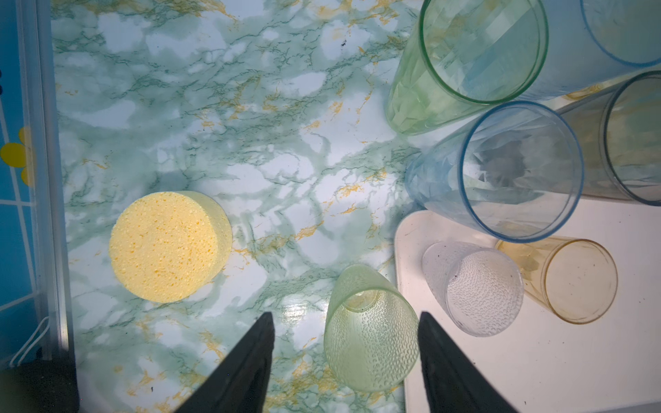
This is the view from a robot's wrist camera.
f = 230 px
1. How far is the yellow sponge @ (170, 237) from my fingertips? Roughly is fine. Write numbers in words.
Nine inches
